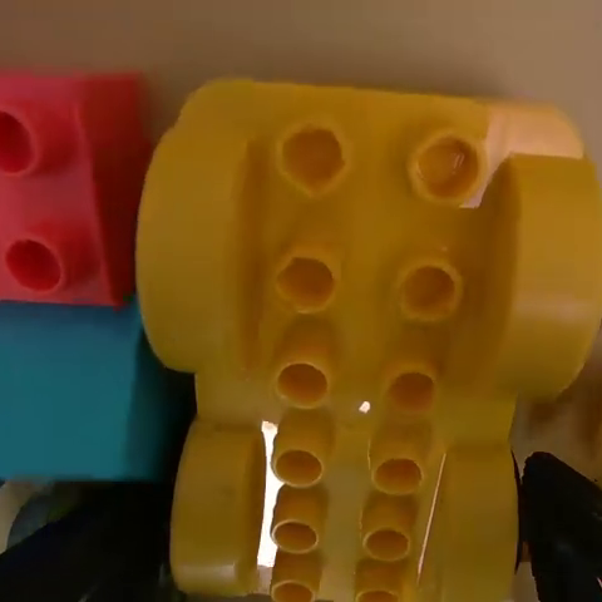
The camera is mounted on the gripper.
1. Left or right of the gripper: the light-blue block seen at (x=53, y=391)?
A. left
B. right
A.
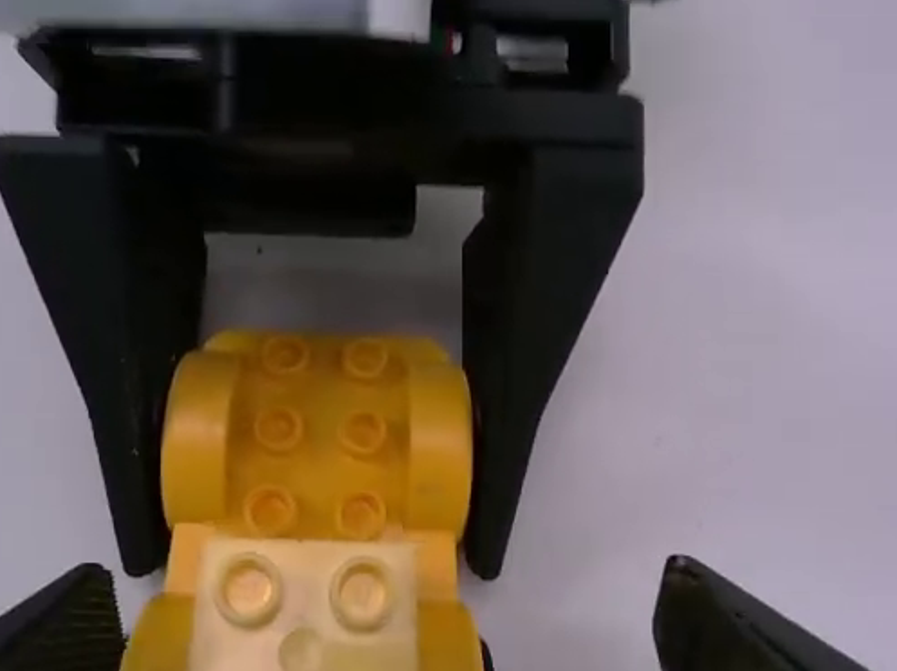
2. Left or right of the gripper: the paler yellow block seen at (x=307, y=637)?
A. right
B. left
B.
